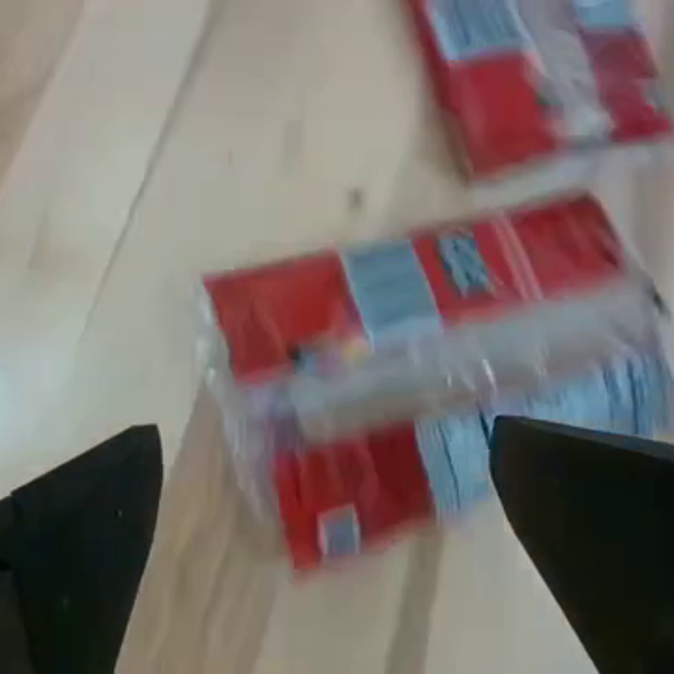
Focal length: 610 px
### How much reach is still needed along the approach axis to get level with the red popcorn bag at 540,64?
189 millimeters.

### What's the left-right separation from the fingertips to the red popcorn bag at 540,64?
Right: 106 millimeters.

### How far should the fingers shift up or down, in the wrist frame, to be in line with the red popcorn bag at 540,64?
Up: 80 millimeters.

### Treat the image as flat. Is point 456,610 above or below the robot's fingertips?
Below.

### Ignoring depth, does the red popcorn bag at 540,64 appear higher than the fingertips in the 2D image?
Yes.

